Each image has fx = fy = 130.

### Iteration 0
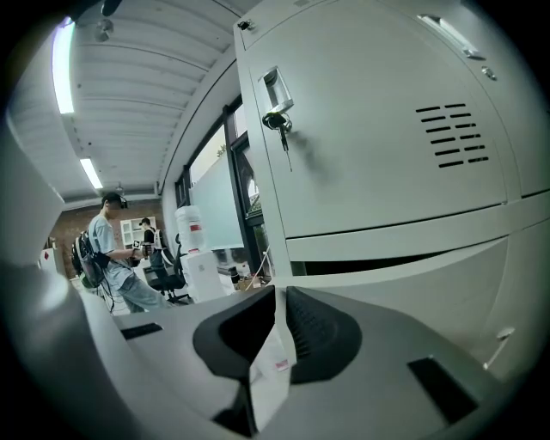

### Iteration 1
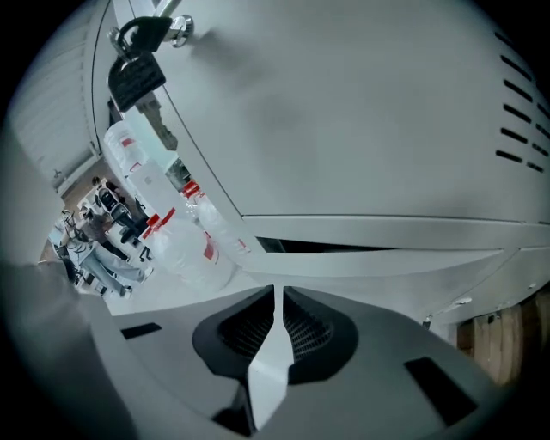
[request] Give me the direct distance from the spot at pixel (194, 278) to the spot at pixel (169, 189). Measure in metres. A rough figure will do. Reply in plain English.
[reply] About 0.9 m apart.
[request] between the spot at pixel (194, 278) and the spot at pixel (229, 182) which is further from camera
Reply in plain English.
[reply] The spot at pixel (194, 278) is further away.
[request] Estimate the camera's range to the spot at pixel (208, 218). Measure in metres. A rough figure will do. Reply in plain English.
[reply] Its depth is about 0.5 m.
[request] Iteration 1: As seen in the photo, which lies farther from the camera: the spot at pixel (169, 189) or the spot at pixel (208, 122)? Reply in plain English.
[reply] That would be the spot at pixel (169, 189).
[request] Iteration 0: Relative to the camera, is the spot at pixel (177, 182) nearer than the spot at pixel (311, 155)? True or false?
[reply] False.
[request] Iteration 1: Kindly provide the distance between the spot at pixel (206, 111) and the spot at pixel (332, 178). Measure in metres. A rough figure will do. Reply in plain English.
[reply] I'd say 0.1 m.
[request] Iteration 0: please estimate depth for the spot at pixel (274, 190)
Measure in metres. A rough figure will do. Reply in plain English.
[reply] 0.2 m, roughly.
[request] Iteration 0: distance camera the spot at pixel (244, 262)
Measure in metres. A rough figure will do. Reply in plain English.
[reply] The depth is 1.6 m.
